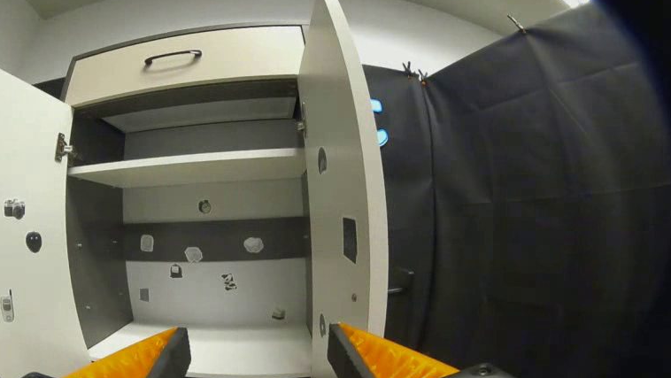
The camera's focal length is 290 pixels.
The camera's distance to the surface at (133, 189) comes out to 321 mm.
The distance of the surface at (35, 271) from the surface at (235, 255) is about 258 mm.
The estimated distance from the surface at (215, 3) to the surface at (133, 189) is 706 mm.
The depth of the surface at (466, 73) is 502 mm.
